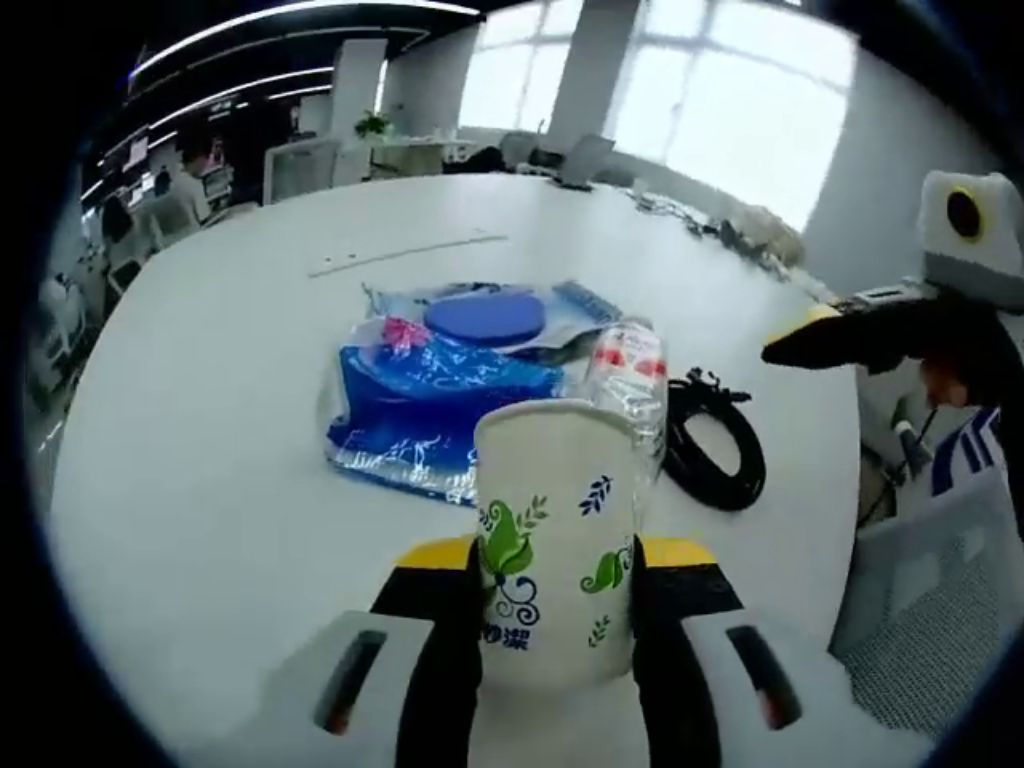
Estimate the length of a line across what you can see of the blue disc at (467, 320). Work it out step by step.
Real span: about 10.1 cm
Endpoints: (426, 320), (544, 320)
Apparent span = 544 - 426 = 118 px
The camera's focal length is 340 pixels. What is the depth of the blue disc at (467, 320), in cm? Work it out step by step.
Depth = focal length * real span / apparent span = 340 * 10.1 / 118 = 29.1 cm
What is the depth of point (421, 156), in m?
2.647
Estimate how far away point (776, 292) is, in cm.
68.6
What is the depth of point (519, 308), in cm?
30.1
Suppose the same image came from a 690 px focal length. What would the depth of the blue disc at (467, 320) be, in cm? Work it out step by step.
Depth = focal length * real span / apparent span = 690 * 10.1 / 118 = 59.1 cm
